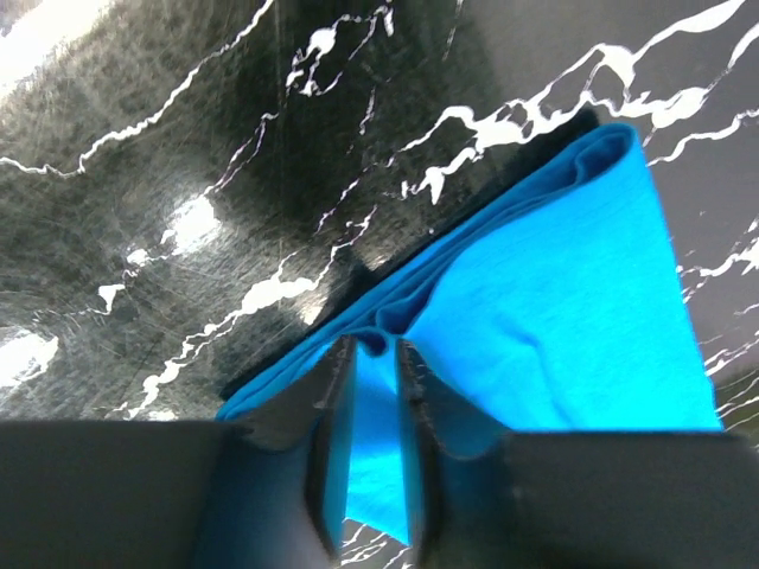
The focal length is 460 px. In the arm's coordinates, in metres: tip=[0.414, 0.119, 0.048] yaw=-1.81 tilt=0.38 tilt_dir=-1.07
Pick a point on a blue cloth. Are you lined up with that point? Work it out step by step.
Blue cloth: pixel (547, 319)
Going straight down, the gripper lands at: (350, 288)
Error right in the picture ≈ 0.092 m
Error up in the picture ≈ -0.031 m
Picture right, in the arm's axes = (cos(yaw), sin(yaw)) = (cos(-1.81), sin(-1.81)) = (-0.237, -0.972)
Picture up, in the arm's axes = (-sin(yaw), cos(yaw)) = (0.972, -0.237)
Move = error right × picture right + error up × picture up = 0.092 × (-0.237, -0.972) + (-0.031) × (0.972, -0.237) = (-0.052, -0.082) m
Target = tip + move = (0.414, 0.119) + (-0.052, -0.082) = (0.362, 0.037) m
Distance to move = √((-0.052)² + (-0.082)²) = 0.097 m
Lined up (within 0.02 m)? 0.097 ≥ 0.02, so no
